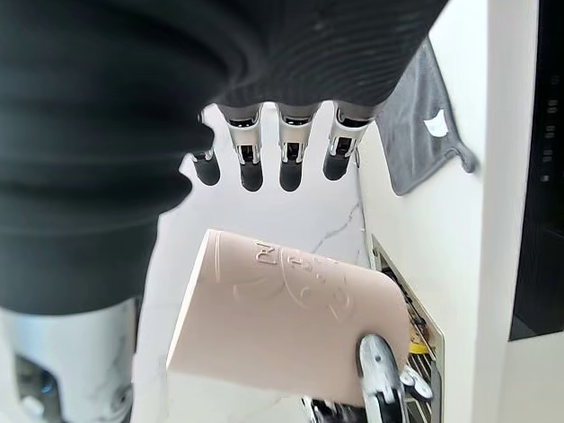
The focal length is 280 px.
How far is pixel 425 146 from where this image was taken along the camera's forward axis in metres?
0.37

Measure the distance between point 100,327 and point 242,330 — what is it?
78mm

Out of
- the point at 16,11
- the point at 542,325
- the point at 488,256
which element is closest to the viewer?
the point at 16,11

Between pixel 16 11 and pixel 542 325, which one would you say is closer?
pixel 16 11

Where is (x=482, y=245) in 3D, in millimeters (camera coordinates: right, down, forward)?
(202, 35, 297)

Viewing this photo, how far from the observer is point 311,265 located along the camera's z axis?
0.15m

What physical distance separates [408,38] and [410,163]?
406 mm

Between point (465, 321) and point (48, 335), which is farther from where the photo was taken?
point (465, 321)

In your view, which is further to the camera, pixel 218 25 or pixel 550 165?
pixel 550 165

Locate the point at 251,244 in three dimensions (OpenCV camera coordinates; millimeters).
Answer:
(-15, 17, 141)

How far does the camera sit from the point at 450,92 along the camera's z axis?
1.009ft

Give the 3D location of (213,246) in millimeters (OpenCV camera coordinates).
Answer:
(-33, 17, 132)

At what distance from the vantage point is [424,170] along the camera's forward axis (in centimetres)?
38.8

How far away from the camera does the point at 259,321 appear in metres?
0.12

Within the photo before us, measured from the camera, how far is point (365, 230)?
0.89 meters

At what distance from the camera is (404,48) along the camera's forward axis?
0.06 m

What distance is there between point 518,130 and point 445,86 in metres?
0.09

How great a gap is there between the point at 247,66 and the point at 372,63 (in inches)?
1.17

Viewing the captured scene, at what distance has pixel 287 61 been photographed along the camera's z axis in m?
0.06

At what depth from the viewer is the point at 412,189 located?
17.82 inches

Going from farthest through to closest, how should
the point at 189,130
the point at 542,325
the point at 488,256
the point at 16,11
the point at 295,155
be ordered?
1. the point at 542,325
2. the point at 488,256
3. the point at 295,155
4. the point at 189,130
5. the point at 16,11

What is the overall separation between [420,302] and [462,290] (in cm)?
17.2

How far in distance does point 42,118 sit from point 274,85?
0.05m
